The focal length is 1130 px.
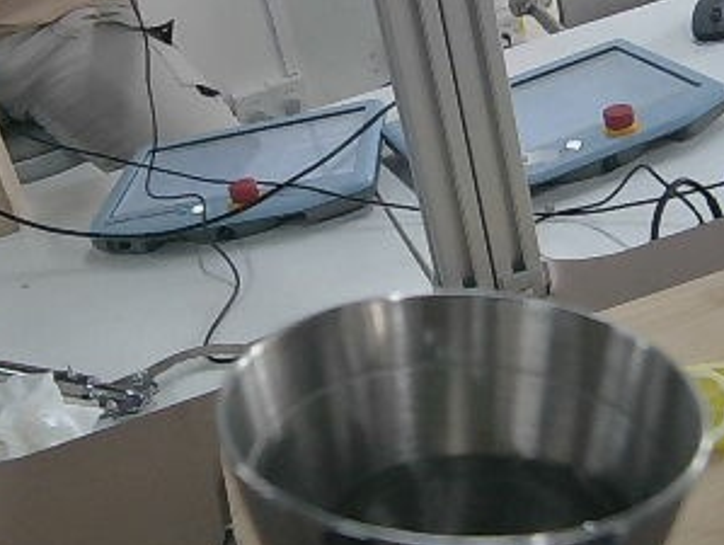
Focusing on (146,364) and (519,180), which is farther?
(146,364)

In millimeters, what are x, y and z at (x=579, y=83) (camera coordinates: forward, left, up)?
(1175, -230, 199)

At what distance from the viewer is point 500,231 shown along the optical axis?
0.66 m

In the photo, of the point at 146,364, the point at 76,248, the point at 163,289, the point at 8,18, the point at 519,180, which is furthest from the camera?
the point at 8,18

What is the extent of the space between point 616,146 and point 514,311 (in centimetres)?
79.8

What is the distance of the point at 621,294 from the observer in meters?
0.67

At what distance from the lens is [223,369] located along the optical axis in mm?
911

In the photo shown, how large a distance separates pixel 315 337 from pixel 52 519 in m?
0.42

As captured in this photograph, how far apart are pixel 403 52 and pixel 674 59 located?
72.5 centimetres

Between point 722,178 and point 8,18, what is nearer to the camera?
point 722,178

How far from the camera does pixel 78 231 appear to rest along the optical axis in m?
1.12

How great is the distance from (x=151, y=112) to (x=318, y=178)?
1.435 feet

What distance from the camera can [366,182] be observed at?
1.09 m

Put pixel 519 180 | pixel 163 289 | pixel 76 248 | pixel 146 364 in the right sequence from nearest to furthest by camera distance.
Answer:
pixel 519 180, pixel 146 364, pixel 163 289, pixel 76 248

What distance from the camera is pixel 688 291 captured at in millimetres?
639

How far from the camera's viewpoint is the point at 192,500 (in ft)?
2.02

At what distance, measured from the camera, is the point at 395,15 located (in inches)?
23.29

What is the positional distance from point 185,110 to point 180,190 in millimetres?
333

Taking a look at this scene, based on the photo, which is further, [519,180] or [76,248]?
[76,248]

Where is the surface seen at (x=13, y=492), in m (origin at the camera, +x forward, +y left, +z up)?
(0.656, 0.198, -0.124)

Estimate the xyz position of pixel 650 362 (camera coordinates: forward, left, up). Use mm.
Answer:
(247, -62, -19)

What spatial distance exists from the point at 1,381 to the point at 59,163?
52.7 centimetres

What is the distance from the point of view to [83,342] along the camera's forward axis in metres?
1.00
